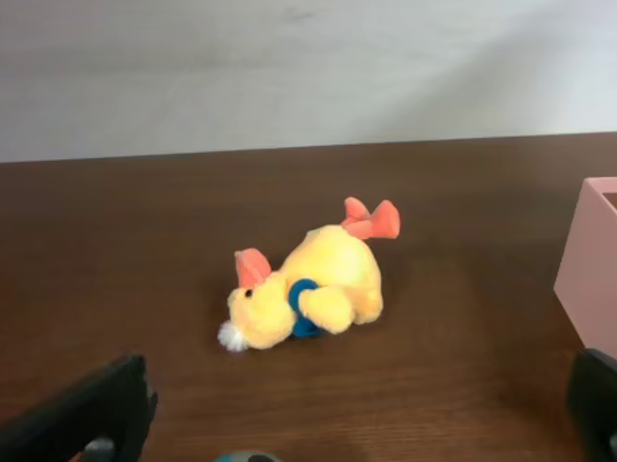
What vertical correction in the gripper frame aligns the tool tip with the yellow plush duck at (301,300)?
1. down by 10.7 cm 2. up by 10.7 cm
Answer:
1
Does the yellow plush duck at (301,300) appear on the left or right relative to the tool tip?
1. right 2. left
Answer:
2
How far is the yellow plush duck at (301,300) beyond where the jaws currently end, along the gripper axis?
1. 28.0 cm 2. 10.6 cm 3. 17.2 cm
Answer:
3
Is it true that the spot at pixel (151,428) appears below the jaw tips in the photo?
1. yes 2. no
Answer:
1
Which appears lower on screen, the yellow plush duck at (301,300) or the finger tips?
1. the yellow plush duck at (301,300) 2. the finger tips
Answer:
2
